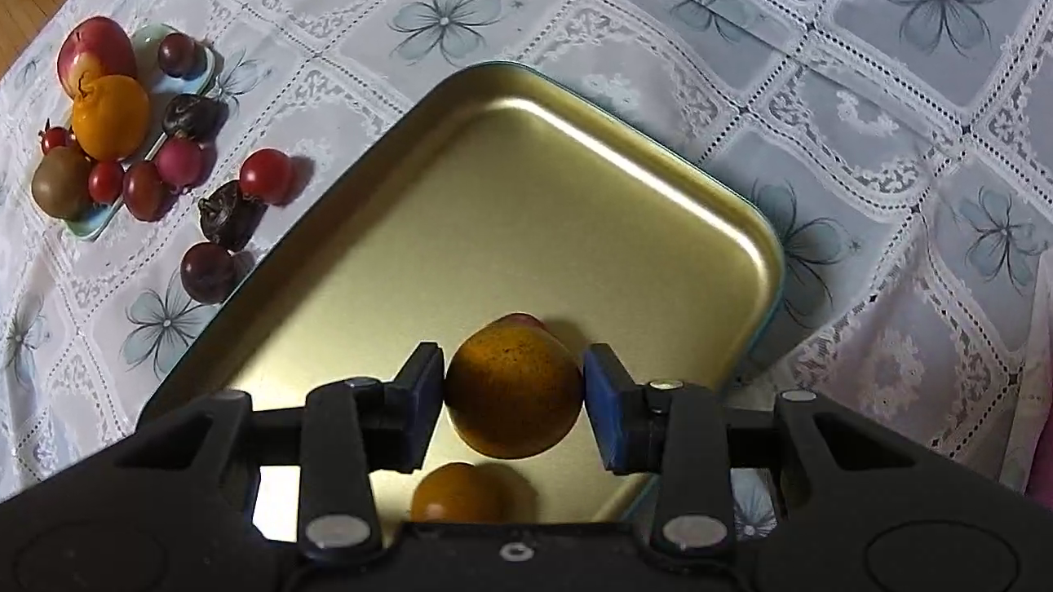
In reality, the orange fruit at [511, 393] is 31mm wide.
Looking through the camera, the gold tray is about 319mm away.
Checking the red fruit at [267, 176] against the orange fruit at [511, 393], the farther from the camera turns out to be the red fruit.
